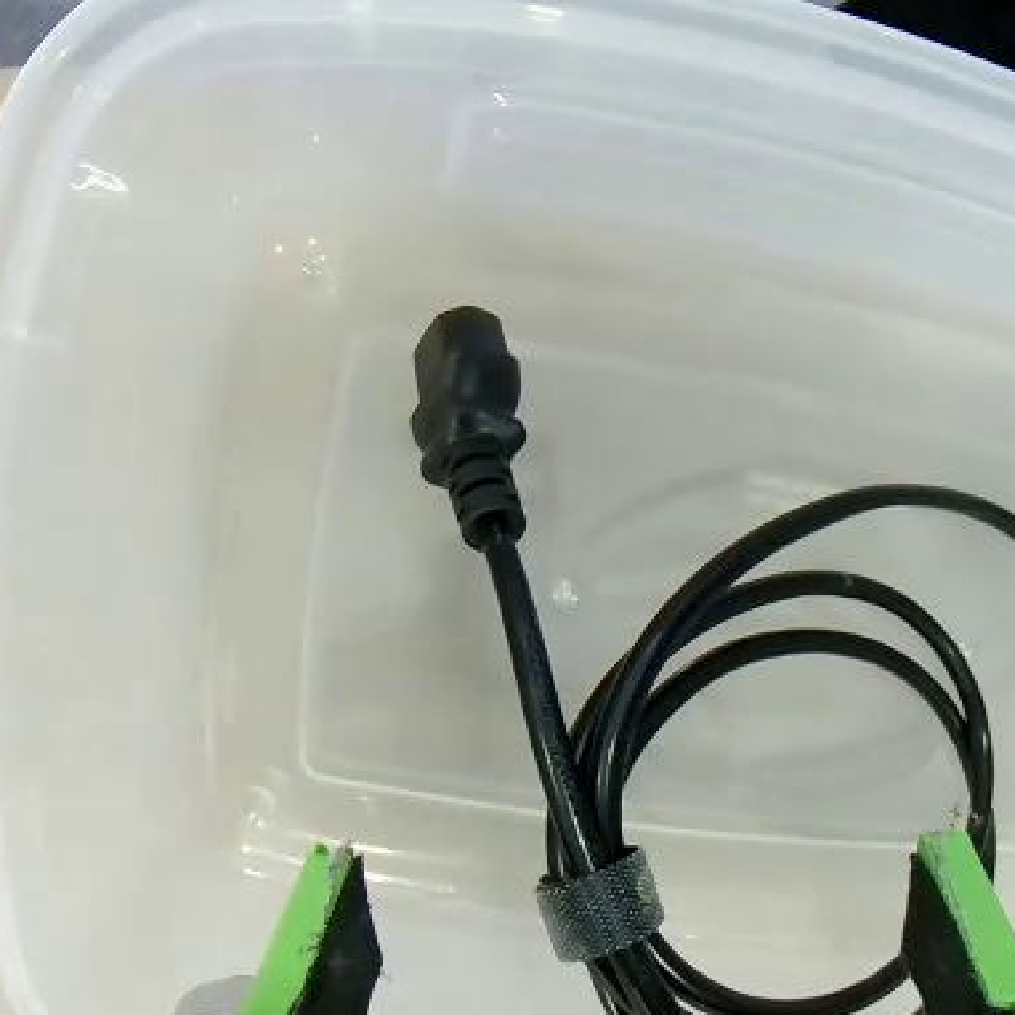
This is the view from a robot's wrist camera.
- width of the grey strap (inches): 0.7
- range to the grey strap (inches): 5.6
